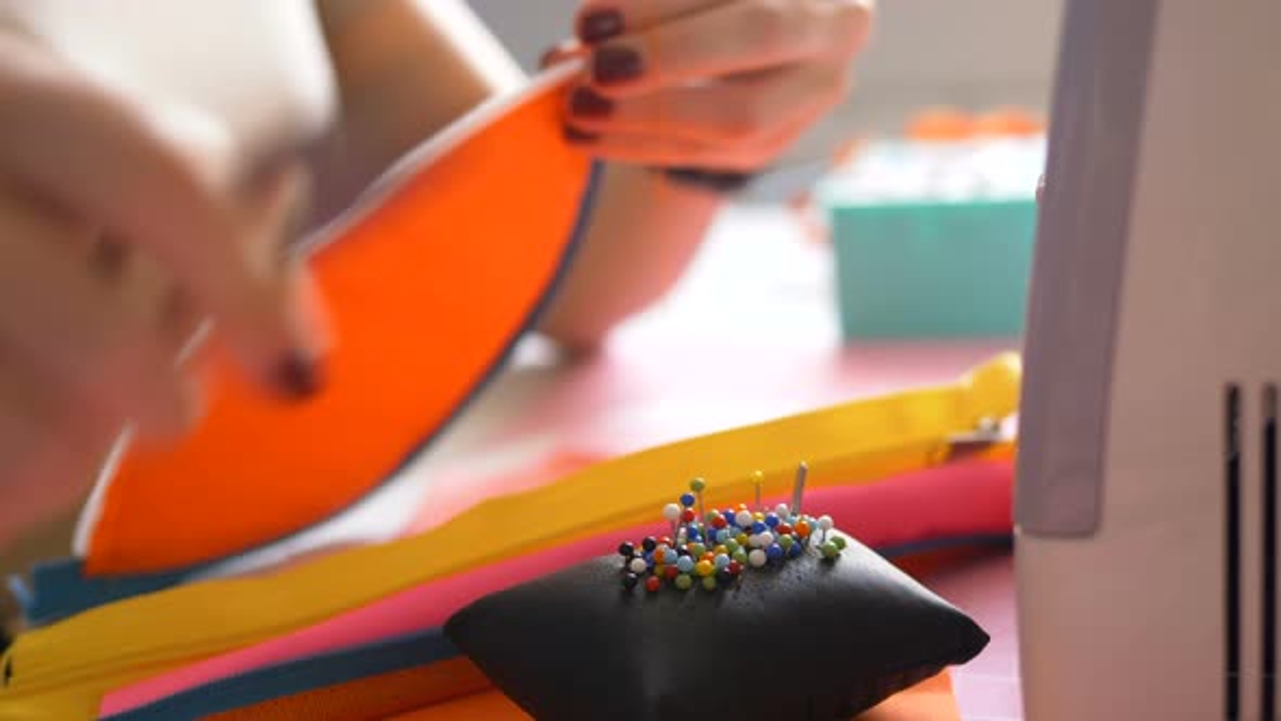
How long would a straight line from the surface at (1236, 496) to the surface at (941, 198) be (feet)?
2 feet.
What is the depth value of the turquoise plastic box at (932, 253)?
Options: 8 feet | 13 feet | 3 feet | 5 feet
5 feet
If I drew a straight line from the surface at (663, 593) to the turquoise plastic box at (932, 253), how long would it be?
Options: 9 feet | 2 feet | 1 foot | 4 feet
2 feet
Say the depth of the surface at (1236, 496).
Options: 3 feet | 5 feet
3 feet
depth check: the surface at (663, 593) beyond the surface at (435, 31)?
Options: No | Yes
No
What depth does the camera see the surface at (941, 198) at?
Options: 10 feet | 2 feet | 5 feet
5 feet
